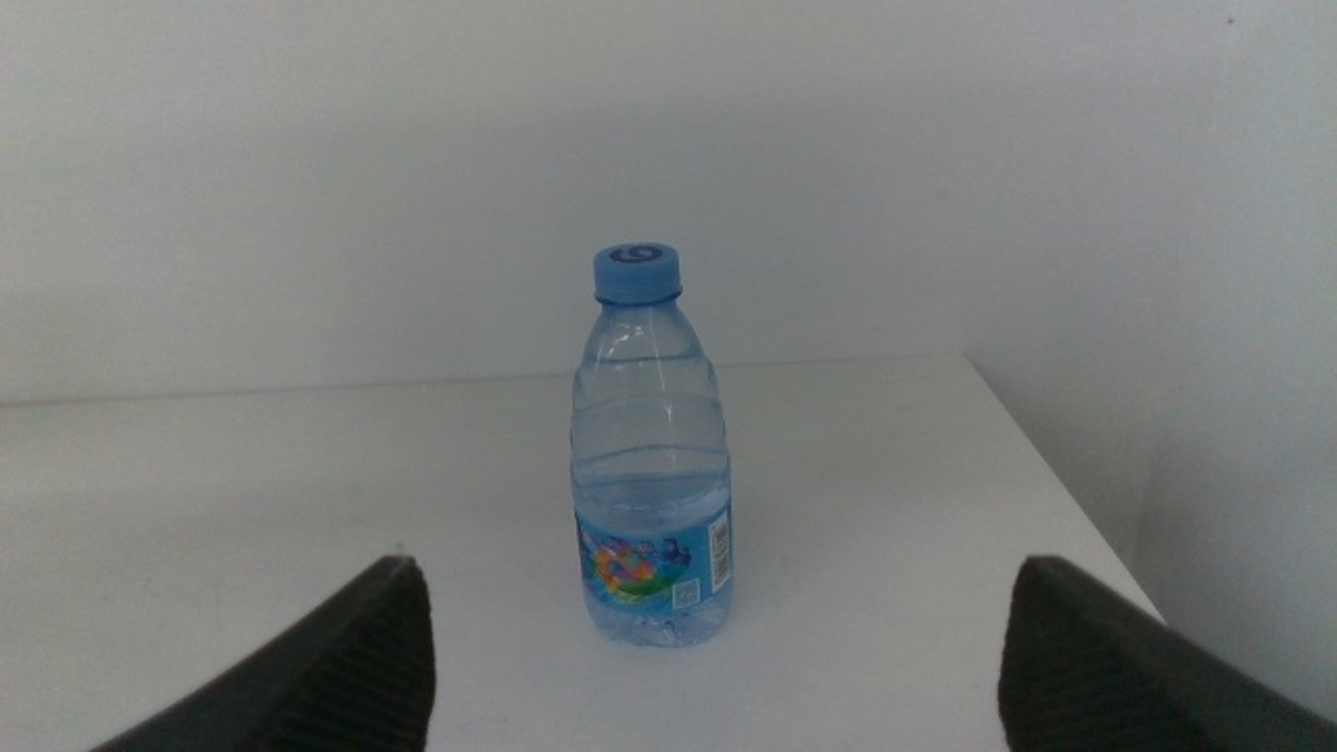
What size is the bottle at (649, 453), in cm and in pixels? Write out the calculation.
True size ~ 16.5 cm
Endpoints: (645, 244), (654, 643)
Size in pixels = sqrt((654 - 645)**2 + (643 - 244)**2) = 399 px
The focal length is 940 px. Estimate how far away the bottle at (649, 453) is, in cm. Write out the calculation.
Depth = focal length * true size / size in pixels = 940 * 16.5 / 399 = 38.9 cm
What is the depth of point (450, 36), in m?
0.571
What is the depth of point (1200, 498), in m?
0.627
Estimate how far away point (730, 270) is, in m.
0.639
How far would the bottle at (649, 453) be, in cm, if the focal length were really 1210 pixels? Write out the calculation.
Depth = focal length * true size / size in pixels = 1210 * 16.5 / 399 = 50.0 cm
